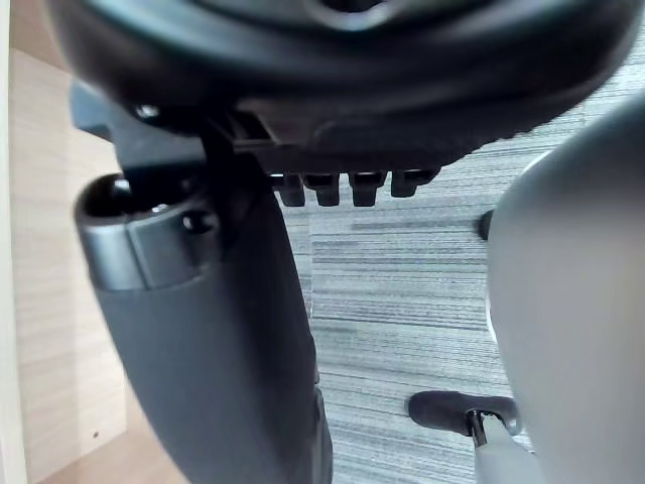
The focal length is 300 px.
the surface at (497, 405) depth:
54 centimetres
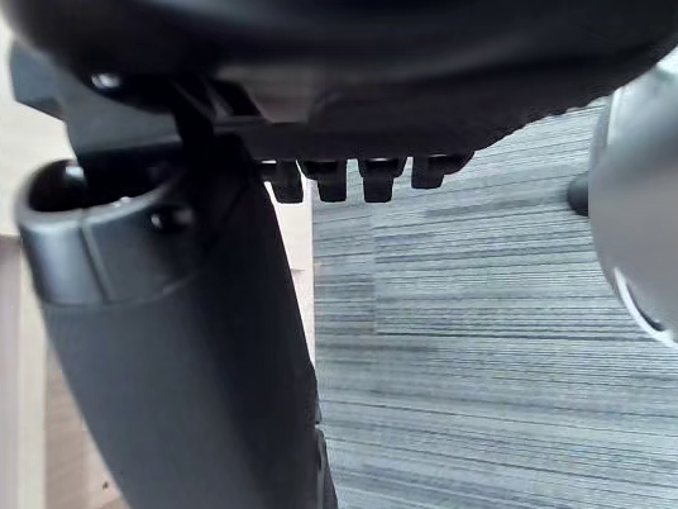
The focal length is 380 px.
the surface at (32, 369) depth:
28 centimetres
